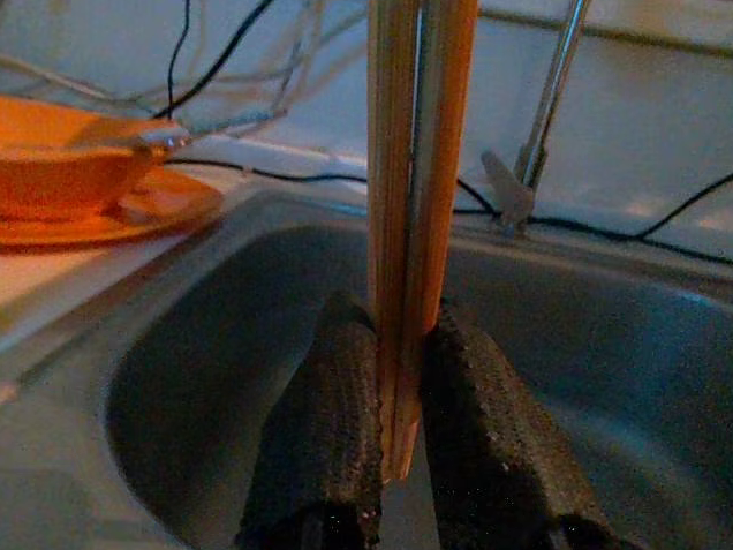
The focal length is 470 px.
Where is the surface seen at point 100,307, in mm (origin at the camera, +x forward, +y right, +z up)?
(232, -135, -16)

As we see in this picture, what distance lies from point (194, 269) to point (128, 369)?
10.0cm

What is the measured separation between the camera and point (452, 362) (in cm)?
7.7

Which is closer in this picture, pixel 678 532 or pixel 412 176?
pixel 412 176

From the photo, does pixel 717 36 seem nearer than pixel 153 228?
No

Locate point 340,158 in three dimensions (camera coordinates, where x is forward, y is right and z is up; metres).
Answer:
(0.509, -0.029, 0.130)

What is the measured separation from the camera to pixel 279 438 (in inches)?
2.46

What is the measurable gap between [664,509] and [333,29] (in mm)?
540

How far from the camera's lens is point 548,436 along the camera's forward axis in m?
0.062

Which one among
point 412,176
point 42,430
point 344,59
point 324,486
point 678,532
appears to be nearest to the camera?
point 324,486

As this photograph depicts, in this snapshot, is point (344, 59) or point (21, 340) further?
point (344, 59)

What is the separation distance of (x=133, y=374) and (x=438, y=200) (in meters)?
0.187

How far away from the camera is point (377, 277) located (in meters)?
0.082

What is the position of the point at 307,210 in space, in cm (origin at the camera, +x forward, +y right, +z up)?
(43.7, -5.7, 6.2)

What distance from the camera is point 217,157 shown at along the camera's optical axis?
0.513 meters

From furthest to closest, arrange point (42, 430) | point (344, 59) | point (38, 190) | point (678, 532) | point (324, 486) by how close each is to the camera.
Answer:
1. point (344, 59)
2. point (678, 532)
3. point (38, 190)
4. point (42, 430)
5. point (324, 486)

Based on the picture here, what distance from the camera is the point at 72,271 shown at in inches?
10.41

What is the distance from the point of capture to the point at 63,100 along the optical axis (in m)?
0.509

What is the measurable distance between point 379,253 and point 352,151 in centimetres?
44.8

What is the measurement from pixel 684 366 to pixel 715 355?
25 mm

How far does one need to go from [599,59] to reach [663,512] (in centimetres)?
41.3

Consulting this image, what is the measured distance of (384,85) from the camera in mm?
70

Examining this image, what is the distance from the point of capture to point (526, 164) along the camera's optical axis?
1.436 ft
